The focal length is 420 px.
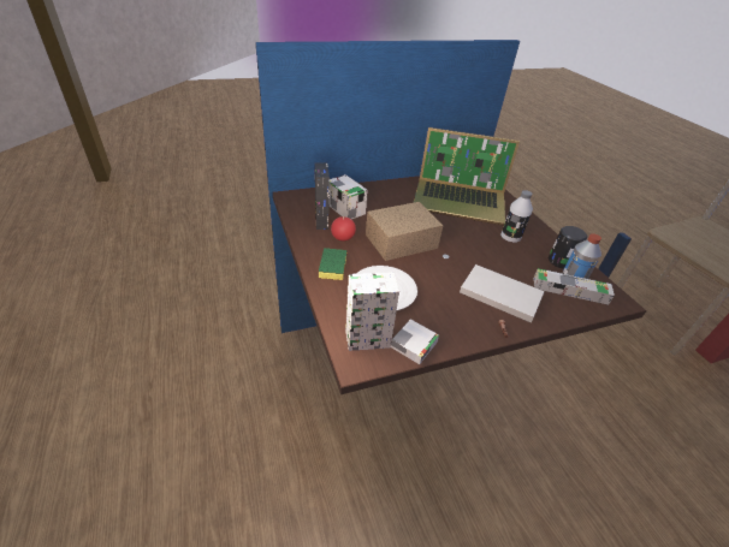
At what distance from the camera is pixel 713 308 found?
6.025ft

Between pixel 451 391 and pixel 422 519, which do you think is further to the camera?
pixel 451 391

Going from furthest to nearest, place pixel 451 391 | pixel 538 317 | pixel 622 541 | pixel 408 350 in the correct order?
1. pixel 451 391
2. pixel 622 541
3. pixel 538 317
4. pixel 408 350

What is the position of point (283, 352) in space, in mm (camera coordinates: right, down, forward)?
(-366, 358, 1884)

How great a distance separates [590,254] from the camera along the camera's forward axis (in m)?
1.14

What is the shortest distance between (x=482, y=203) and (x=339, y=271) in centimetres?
65.2

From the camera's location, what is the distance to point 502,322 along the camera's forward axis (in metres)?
1.05

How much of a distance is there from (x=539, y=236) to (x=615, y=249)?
1151 mm

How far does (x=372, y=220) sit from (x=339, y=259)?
0.17 metres

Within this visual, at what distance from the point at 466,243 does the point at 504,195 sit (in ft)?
1.25

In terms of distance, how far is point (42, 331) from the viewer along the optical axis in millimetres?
1878

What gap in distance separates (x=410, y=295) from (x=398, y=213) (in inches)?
11.49

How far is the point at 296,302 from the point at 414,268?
2.655 feet

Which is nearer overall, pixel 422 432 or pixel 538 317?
pixel 538 317

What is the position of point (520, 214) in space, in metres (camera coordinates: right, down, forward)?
(0.475, -0.180, 1.285)

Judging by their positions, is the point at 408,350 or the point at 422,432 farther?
the point at 422,432

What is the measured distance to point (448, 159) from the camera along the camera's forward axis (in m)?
1.54

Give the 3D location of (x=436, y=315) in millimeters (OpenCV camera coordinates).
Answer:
(183, 108, 1075)

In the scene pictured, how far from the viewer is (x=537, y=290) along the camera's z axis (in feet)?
3.76

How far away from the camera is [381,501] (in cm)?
143.5

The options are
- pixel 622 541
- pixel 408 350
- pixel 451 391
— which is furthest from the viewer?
pixel 451 391

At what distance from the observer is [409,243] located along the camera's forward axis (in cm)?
122.7

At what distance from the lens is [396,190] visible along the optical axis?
5.094 feet
